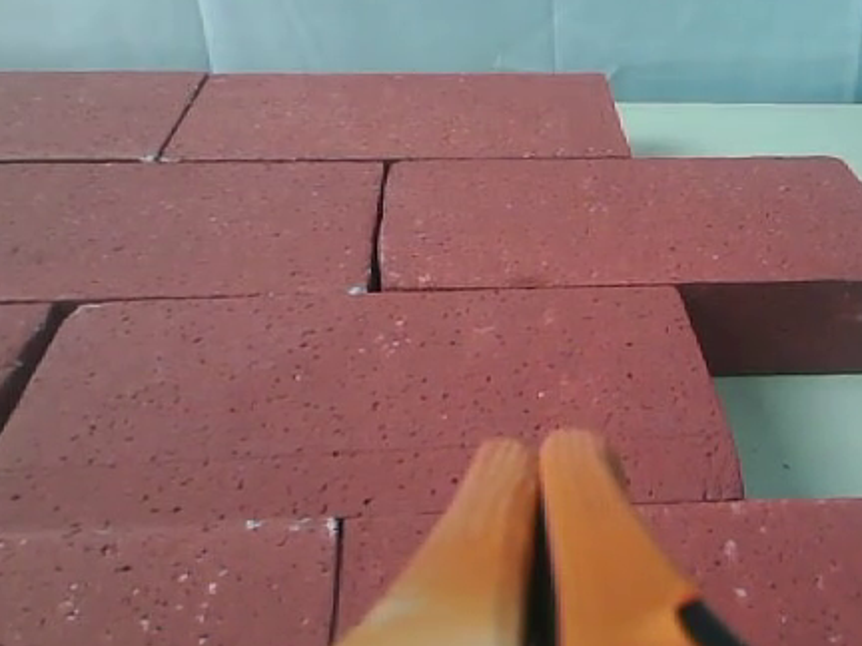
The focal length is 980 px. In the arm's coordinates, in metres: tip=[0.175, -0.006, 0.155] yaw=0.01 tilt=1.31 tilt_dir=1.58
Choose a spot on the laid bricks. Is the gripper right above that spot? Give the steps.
Laid bricks: pixel (390, 393)
Where the gripper would land: below the image
Offset right in the image ≈ -0.050 m
Offset up in the image ≈ 0.168 m
Image right, in the arm's axes = (cos(yaw), sin(yaw)) = (cos(0.01), sin(0.01)) = (1.000, 0.010)
Image up, in the arm's axes = (-sin(yaw), cos(yaw)) = (-0.010, 1.000)
Move = offset right × image right + offset up × image up = -0.050 × (1.000, 0.010) + 0.168 × (-0.010, 1.000) = (-0.052, 0.168) m
New position = tip + move = (0.175, -0.006) + (-0.052, 0.168) = (0.123, 0.162) m
Distance to move = √((-0.052)² + 0.168²) = 0.176 m
Lined up (within 0.02 m)? 0.176 ≥ 0.02, so no
